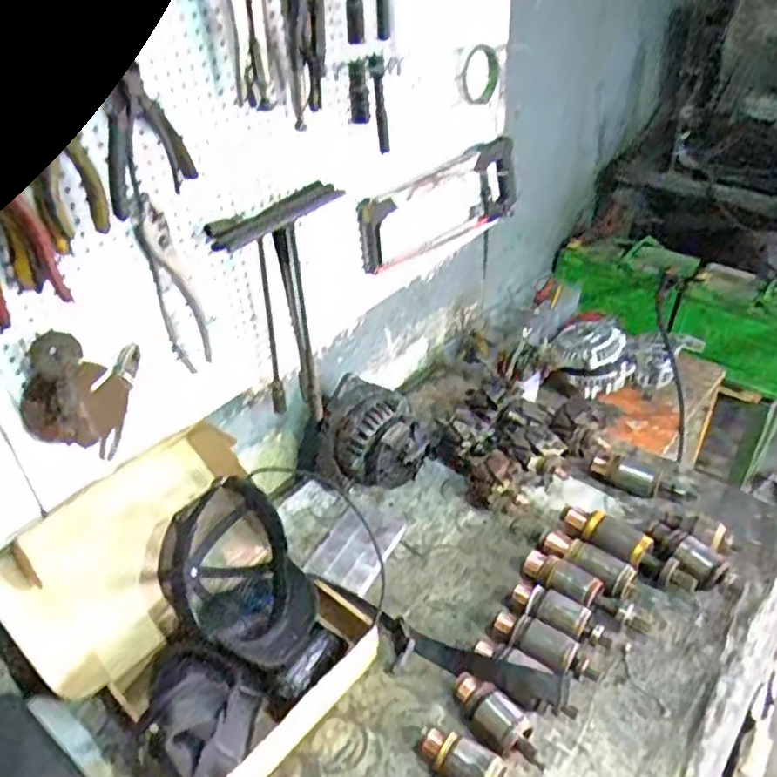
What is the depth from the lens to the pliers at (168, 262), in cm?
82.4
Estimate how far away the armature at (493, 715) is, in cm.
82.7
